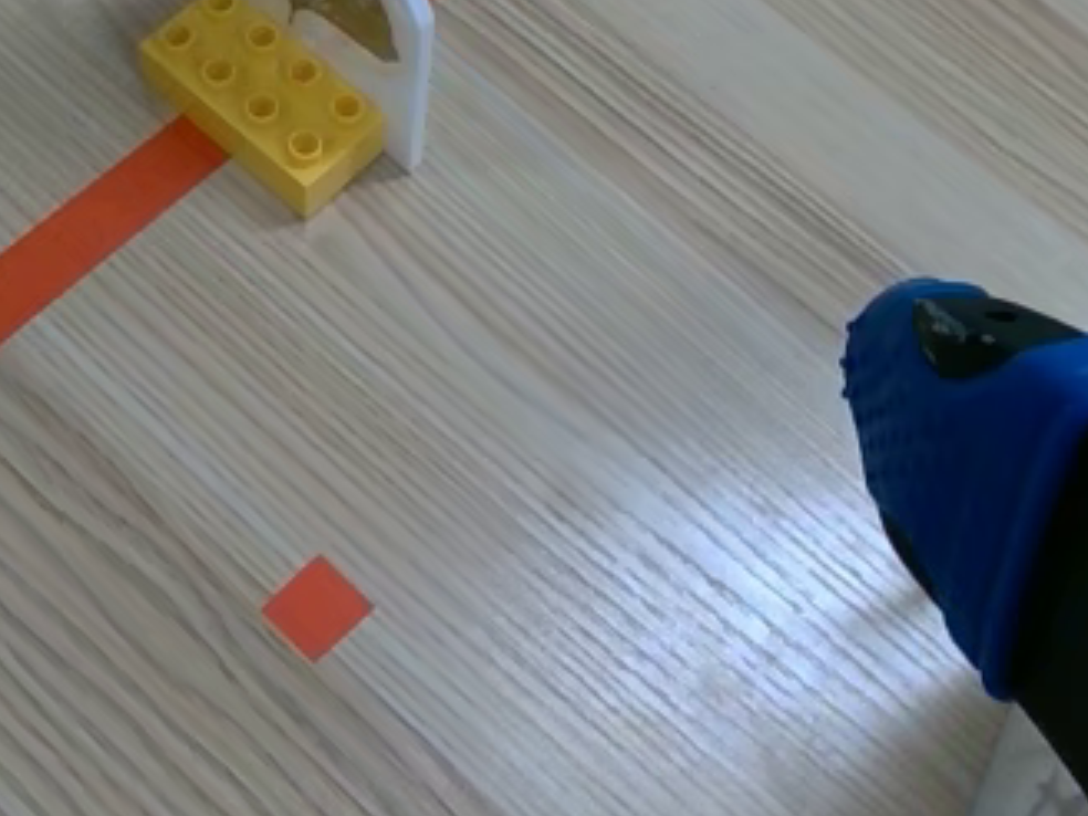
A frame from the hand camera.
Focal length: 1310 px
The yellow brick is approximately 4 cm in width.
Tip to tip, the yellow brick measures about 7 cm.
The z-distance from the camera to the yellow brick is 36 cm.
